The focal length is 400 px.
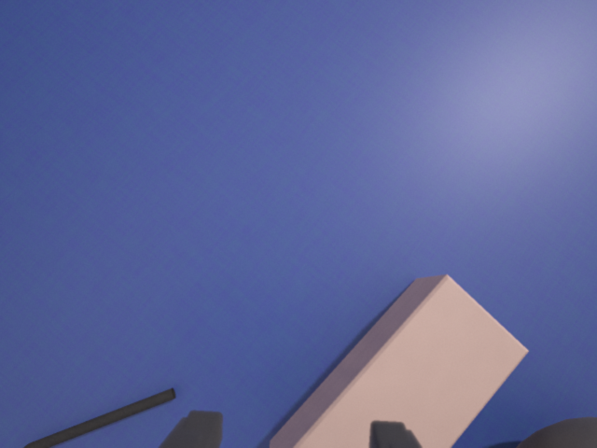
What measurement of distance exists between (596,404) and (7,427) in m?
0.203

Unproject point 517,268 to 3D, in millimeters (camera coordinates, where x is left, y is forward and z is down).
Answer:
(-82, 151, 17)

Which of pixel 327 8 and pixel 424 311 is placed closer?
pixel 424 311

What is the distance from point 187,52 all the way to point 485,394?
0.159 m

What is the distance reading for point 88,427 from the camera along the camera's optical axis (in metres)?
0.132

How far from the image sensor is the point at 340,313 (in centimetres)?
14.6

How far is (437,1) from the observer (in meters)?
0.170

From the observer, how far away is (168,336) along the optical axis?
142 mm

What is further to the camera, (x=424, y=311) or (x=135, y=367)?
(x=135, y=367)

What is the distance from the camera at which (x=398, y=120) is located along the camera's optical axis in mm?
160

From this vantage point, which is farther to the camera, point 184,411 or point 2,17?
point 2,17

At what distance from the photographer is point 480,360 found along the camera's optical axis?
0.381ft

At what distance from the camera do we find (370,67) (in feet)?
0.537

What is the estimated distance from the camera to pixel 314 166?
0.509ft

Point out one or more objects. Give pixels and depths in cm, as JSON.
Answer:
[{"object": "block", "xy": [410, 372], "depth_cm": 11.5}]

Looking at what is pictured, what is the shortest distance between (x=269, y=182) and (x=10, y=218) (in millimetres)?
95

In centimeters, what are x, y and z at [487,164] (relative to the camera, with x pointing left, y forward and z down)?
(-7.4, 15.8, -2.3)

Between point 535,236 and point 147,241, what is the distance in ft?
0.478
